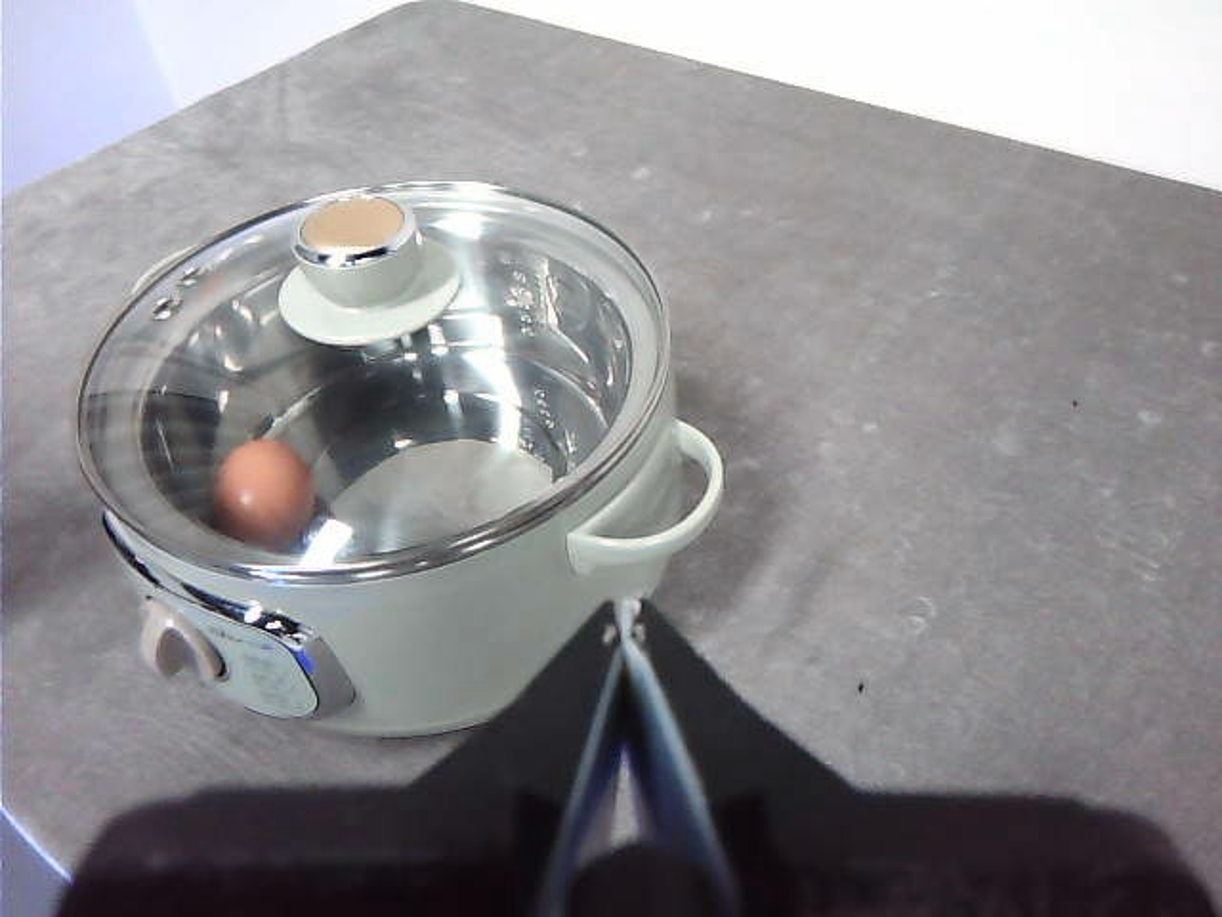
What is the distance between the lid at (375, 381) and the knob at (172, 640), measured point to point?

about 0.175 m

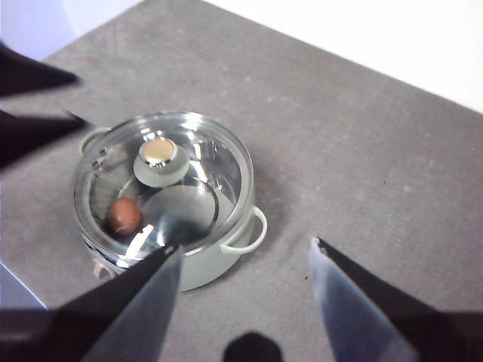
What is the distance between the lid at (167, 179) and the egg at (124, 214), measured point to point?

about 0.109 m

